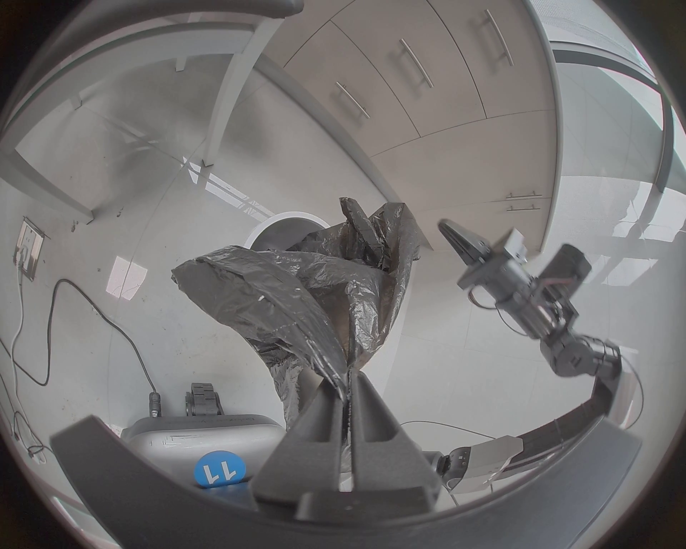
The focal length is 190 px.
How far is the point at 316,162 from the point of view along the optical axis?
62.2 centimetres

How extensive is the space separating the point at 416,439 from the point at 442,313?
2.464 ft

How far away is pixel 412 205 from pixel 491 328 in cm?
75.2

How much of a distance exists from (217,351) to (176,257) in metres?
0.267

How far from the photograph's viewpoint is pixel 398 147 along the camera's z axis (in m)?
0.571

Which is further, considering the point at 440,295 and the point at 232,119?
the point at 440,295

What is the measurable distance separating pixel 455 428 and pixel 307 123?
1.543 metres

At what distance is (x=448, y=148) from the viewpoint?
1.630 feet

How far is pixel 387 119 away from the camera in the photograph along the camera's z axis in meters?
0.479

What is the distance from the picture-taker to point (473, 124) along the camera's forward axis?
37.9 cm

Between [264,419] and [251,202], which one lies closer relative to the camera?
[264,419]

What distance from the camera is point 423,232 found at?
40.48 inches

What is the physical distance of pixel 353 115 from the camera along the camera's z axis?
0.500 metres

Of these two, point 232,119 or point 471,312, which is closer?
point 232,119

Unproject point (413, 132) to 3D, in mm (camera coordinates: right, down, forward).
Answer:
(237, -471, 494)

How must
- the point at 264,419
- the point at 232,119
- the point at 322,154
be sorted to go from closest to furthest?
the point at 264,419, the point at 232,119, the point at 322,154

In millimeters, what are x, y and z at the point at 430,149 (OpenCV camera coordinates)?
(307, -438, 531)

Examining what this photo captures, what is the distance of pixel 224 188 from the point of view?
419 millimetres

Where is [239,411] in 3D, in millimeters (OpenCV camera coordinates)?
(-319, 427, 448)

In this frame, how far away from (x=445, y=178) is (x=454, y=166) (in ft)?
0.230

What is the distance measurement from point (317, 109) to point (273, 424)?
0.980m

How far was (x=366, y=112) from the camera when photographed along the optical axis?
47.8cm

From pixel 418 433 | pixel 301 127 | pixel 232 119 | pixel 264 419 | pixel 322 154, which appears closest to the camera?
pixel 264 419
